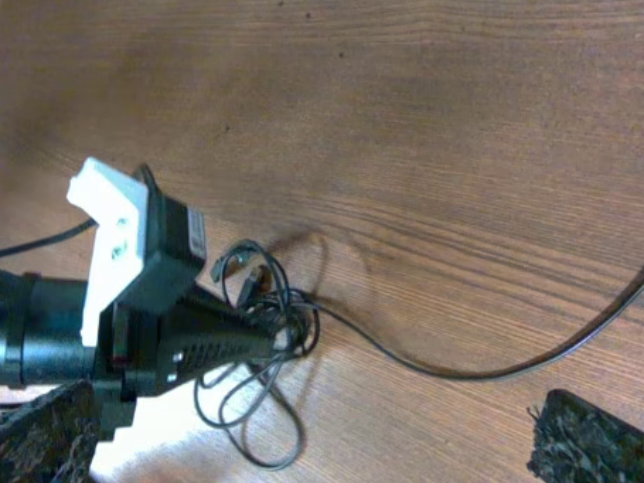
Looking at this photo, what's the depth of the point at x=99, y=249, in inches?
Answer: roughly 8 in
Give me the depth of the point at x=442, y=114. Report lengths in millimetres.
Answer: roughly 331 mm
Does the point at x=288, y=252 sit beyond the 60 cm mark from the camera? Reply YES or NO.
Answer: NO
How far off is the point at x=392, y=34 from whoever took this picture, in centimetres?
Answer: roughly 36 cm
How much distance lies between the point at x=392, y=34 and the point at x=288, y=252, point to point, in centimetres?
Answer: roughly 19 cm
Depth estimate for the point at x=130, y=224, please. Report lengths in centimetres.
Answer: roughly 19 cm
